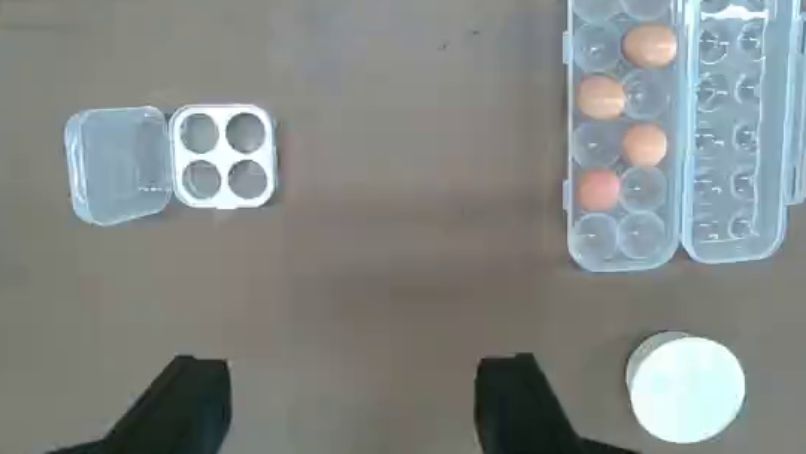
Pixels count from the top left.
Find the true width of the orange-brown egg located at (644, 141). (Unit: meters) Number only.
0.041
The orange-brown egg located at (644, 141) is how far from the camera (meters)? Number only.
0.545
